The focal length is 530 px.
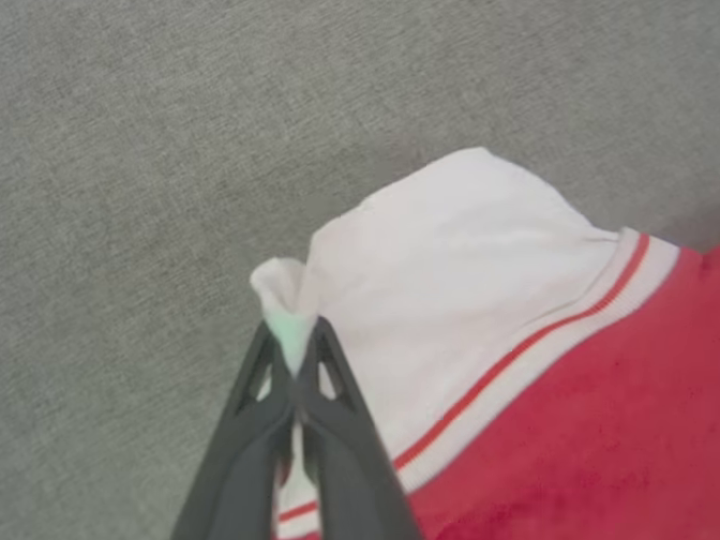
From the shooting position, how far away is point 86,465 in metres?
0.181

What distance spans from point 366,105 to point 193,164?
0.233ft

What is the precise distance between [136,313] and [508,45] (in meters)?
0.179

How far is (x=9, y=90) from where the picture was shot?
191mm

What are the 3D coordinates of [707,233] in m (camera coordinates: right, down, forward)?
(0.134, -0.014, 0.216)

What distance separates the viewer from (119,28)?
0.653ft

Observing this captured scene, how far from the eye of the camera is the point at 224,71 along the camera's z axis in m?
0.201

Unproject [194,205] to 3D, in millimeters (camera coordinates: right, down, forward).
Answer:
(-63, -24, 194)

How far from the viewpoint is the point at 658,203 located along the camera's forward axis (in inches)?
8.44

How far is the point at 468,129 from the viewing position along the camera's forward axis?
20.8 centimetres

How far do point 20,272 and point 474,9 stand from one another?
0.676 feet

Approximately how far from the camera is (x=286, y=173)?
0.199 m

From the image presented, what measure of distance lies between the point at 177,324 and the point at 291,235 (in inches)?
2.10

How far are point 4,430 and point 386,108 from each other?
0.185 metres

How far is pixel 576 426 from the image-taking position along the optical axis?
17.5cm

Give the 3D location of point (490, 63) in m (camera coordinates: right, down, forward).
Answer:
(0.051, -0.082, 0.213)

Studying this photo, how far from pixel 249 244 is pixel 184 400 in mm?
61

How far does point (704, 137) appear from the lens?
22.0 centimetres
